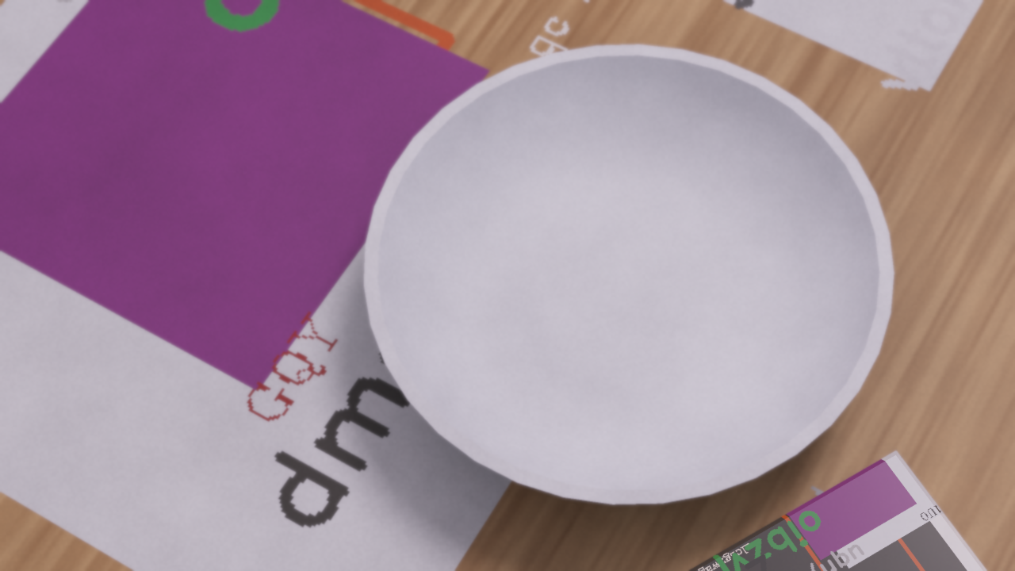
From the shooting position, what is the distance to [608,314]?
416 mm

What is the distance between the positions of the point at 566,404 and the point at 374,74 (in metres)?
0.10

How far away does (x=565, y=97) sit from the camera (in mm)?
432

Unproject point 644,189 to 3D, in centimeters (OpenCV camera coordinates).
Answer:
(3.1, -2.2, 43.2)

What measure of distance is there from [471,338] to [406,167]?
0.04 meters

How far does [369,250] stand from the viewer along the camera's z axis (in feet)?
1.33

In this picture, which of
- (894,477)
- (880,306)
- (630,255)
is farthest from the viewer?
(630,255)

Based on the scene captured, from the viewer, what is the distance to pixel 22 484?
406 mm

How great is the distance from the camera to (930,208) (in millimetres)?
431

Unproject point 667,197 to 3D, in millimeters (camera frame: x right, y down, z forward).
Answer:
(37, -20, 430)

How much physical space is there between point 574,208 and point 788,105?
0.05m

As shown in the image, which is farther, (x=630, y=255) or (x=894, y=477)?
(x=630, y=255)

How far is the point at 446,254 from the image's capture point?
0.42m

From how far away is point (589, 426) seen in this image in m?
0.40

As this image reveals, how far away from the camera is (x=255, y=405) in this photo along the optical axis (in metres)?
0.41
